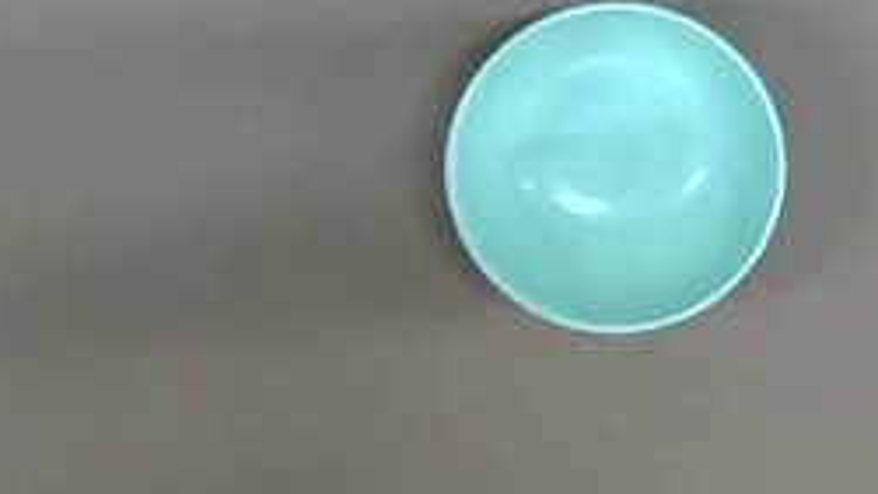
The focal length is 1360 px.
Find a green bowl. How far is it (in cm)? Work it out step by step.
Pixel: (613, 173)
Edge pixels: (445, 169), (788, 169)
Apparent size = 788 - 445 = 343 px
Real size ≈ 13.9 cm
Depth = focal length × real size / apparent size = 1360 × 13.9 / 343 = 55.1 cm
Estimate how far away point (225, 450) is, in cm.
61.5
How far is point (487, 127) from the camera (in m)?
0.562
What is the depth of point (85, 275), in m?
0.600
